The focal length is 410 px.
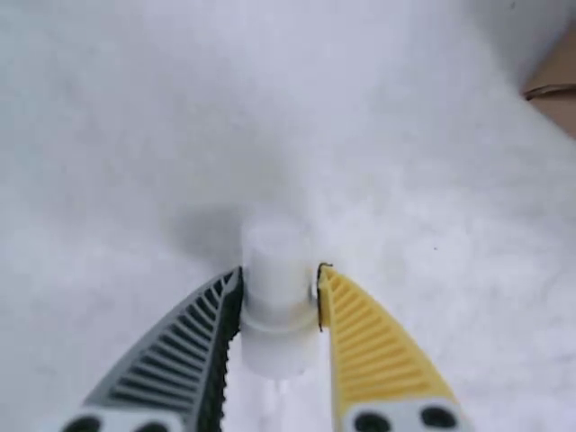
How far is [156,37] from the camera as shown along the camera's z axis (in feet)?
0.469

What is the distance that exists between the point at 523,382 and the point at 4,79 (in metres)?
0.240

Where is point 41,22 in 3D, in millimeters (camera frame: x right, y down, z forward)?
(-86, -68, 142)

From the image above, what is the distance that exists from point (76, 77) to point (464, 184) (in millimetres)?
150

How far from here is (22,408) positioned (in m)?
0.183

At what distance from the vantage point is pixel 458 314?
0.570 feet

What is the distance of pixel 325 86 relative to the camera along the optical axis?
15.1cm

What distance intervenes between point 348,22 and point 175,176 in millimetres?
86

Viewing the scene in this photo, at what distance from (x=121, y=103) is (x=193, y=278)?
73mm

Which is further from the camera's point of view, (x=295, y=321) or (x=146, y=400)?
(x=295, y=321)

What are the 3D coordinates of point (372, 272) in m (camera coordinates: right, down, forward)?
(0.034, 0.022, 0.167)

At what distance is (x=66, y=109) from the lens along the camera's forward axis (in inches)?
5.81

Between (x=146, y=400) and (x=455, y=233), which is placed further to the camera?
(x=455, y=233)

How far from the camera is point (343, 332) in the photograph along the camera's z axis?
0.102 metres

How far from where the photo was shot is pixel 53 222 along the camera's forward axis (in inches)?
6.43

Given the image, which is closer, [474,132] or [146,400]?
[146,400]

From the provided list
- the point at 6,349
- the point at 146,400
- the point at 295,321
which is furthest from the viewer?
the point at 6,349

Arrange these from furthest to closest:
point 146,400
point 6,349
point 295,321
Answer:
1. point 6,349
2. point 295,321
3. point 146,400

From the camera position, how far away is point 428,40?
0.148m

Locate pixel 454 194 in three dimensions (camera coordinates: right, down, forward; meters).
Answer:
(0.066, -0.009, 0.161)

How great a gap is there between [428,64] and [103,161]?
0.417 feet

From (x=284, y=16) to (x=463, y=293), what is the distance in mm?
130

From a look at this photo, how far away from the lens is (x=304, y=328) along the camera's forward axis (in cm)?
13.0
